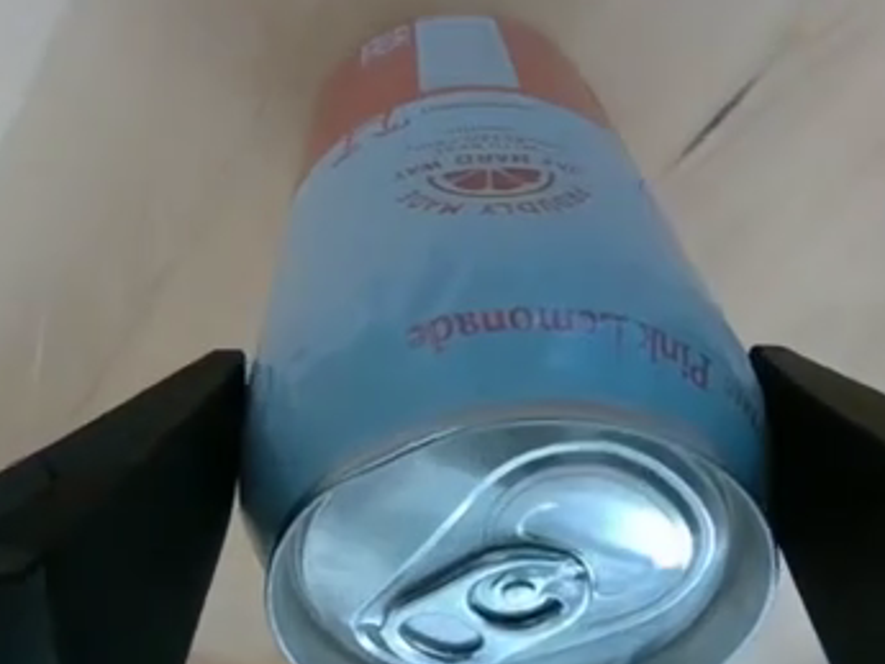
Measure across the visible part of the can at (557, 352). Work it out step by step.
Physical span ≈ 5.5 cm
Endpoints: (256, 354), (741, 351)
Span in the image = √((741 − 256)² + (354 − 351)²) = 485 px
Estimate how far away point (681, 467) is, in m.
0.08
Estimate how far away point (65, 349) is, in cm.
21.6
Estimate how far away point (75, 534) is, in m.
0.06
